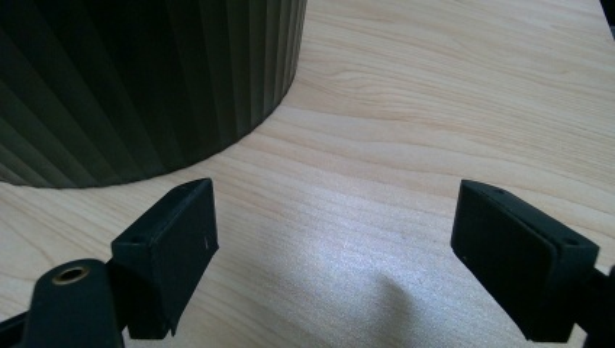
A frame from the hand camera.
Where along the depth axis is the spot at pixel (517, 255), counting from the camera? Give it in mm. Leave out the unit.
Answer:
70
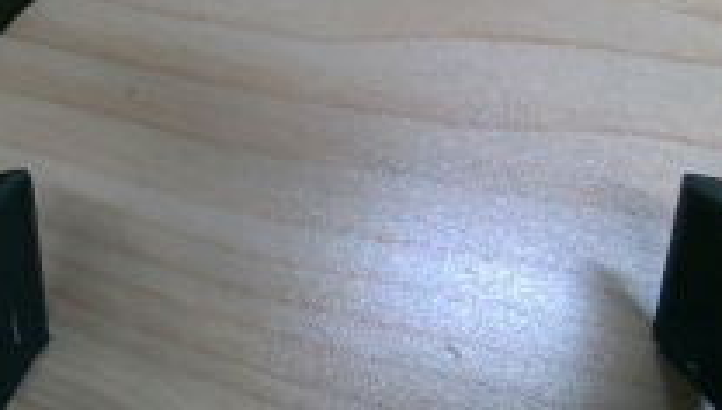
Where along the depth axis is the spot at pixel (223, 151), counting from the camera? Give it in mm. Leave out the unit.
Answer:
111
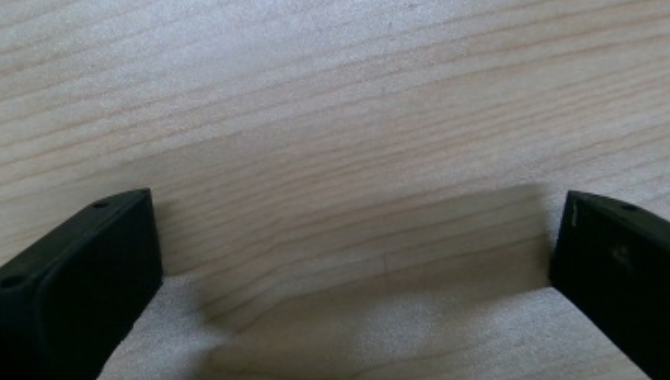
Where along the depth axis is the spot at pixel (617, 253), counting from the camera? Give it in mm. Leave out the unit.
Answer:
72
